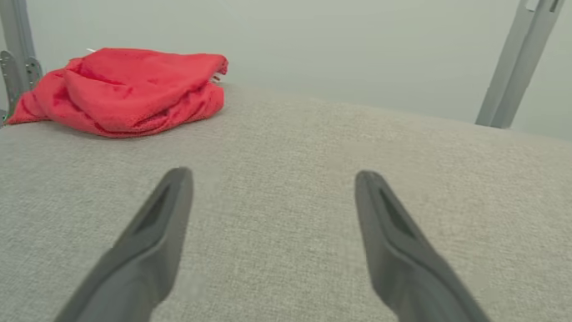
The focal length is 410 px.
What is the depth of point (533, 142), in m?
0.447
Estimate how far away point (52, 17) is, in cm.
88.0
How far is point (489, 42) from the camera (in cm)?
72.2
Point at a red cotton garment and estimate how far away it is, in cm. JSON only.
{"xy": [123, 92], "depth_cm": 39.3}
